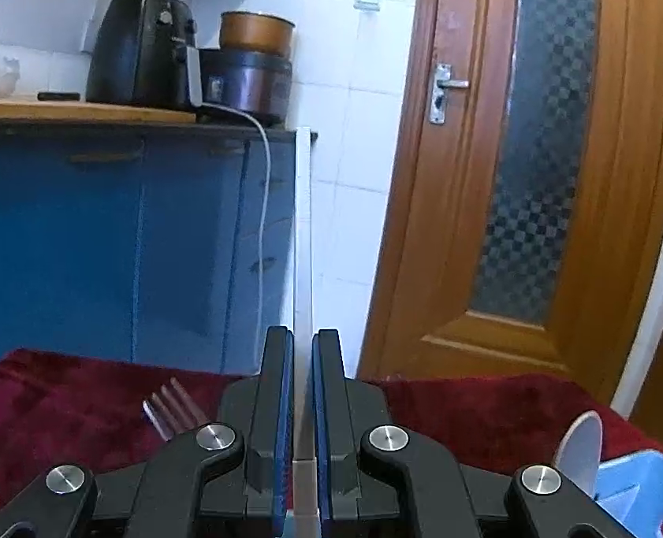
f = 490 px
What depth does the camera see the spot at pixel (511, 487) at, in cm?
7.1

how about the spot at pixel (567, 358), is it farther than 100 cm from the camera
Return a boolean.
true

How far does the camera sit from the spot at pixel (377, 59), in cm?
136.3

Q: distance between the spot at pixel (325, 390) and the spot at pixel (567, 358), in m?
1.527

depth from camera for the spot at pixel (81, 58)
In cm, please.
109.8

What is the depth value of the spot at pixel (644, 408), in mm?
1183

